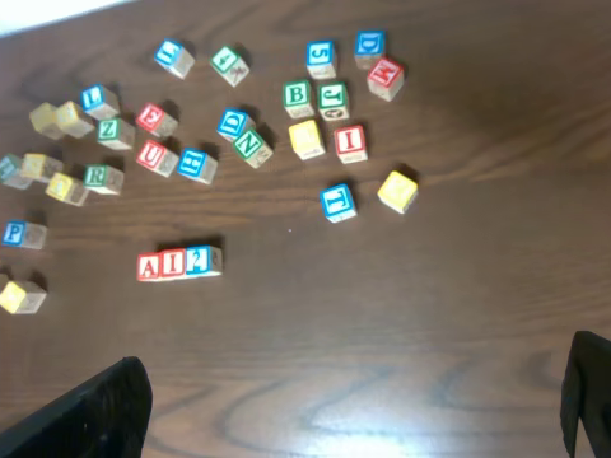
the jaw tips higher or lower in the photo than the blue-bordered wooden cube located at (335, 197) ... lower
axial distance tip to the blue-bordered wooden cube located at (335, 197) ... 0.340m
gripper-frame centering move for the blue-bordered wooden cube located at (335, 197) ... left by 0.011m, down by 0.082m
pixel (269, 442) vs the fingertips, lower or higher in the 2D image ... lower
